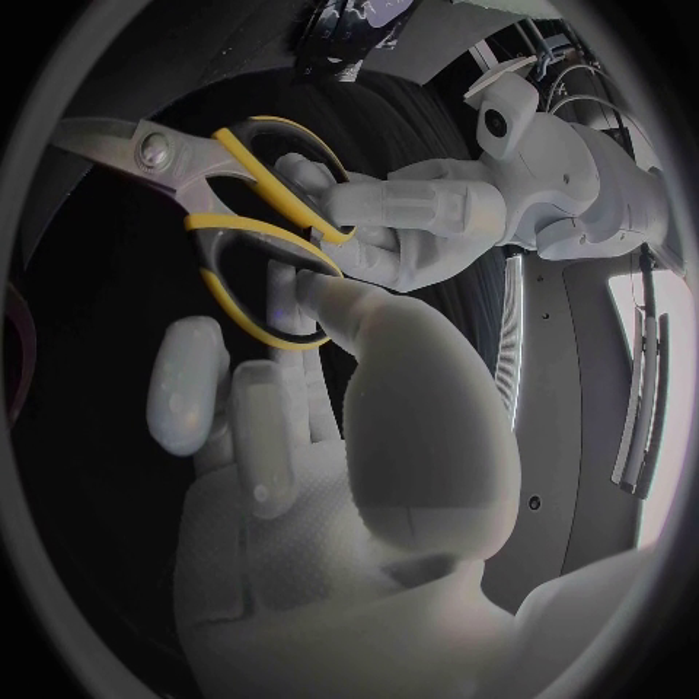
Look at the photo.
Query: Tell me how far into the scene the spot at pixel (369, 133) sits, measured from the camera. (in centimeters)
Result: About 66.1 cm.
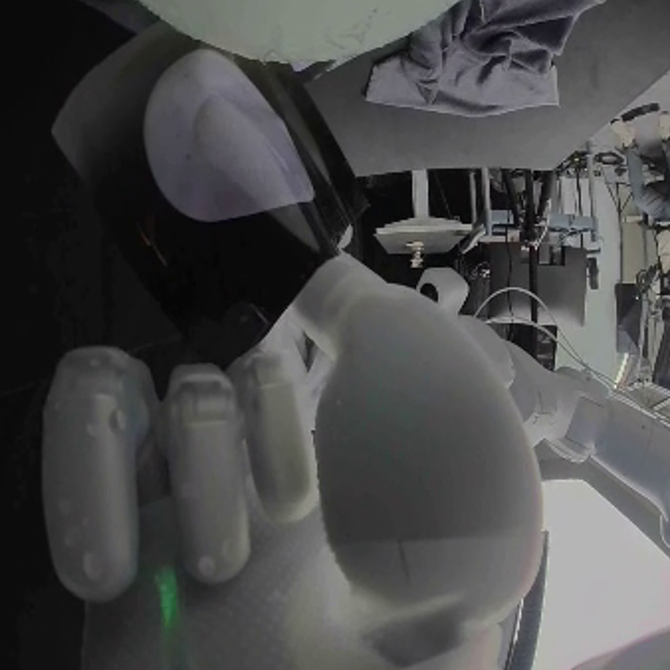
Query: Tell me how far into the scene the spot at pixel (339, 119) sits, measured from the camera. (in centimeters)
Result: About 39.1 cm.
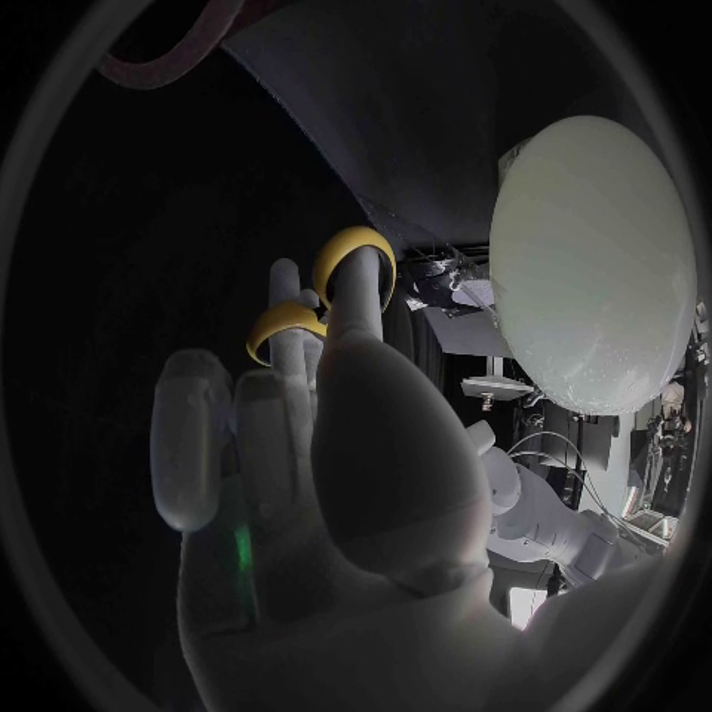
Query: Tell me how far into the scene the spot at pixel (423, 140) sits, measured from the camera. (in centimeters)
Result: About 12.5 cm.
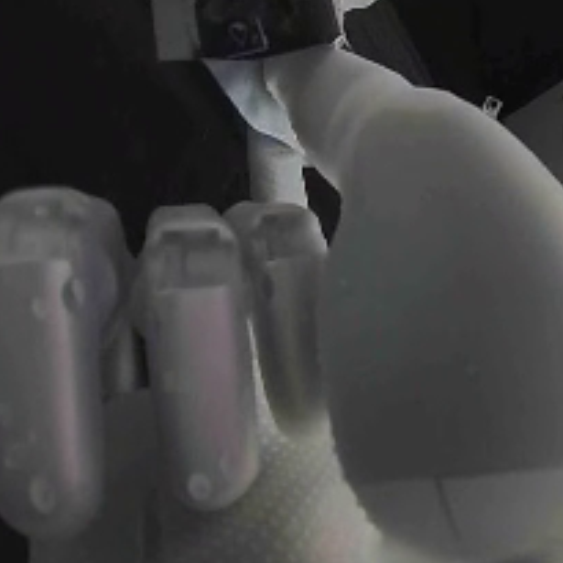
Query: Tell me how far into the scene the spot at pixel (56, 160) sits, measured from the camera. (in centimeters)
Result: About 54.3 cm.
